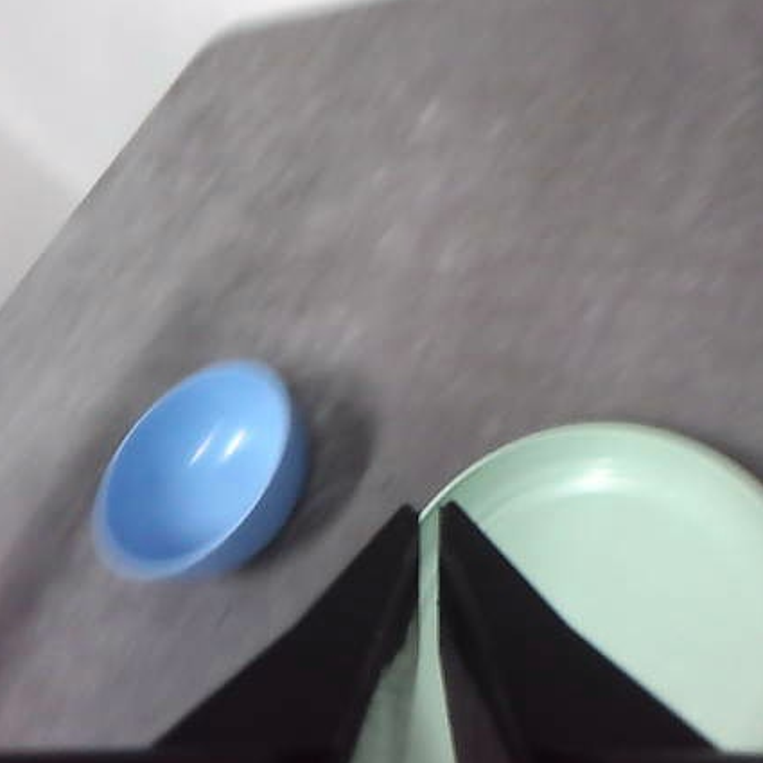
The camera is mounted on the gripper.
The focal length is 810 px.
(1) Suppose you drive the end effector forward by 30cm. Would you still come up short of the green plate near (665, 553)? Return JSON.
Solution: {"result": false}
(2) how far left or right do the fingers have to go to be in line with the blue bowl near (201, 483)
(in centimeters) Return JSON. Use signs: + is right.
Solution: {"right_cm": -14.4}
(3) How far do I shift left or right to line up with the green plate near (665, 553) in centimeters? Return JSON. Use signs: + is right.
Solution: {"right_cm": 10.6}
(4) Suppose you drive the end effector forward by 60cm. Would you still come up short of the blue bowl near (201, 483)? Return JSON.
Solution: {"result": false}
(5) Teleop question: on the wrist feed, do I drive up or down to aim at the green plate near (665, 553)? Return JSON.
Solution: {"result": "down"}
